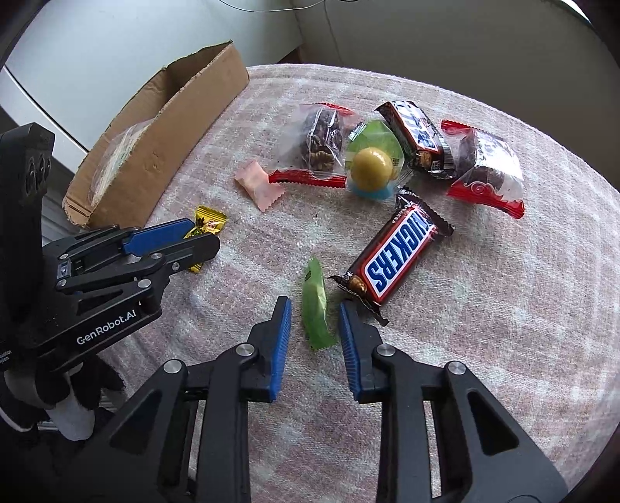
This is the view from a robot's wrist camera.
Operator: For this image, determine the depth of the green candy at [316, 305]. In millimetres, please.
Robot: Close to 114 mm.
Operator: I need to know which is nearer the camera, point [400, 219] or point [159, 327].
Robot: Point [400, 219] is closer to the camera.
Operator: i need the depth for point [167, 295]
In millimetres, please.
Robot: 155 mm from the camera.
Operator: Identify whichever of point [340, 251] and point [266, 396] lies farther from the camera.
Robot: That would be point [340, 251].
Operator: Checking: how far is point [295, 320] from my camera right now (millimetres)?
Robot: Somewhere near 130 mm.
Operator: For this image, is point [154, 122] less than 70 mm away from the camera? Write 1 for yes and 0 for no.
Robot: 0
Operator: how far is the green candy at [316, 305] from point [159, 327] in real life
In millimetres, please.
Robot: They're about 126 mm apart.
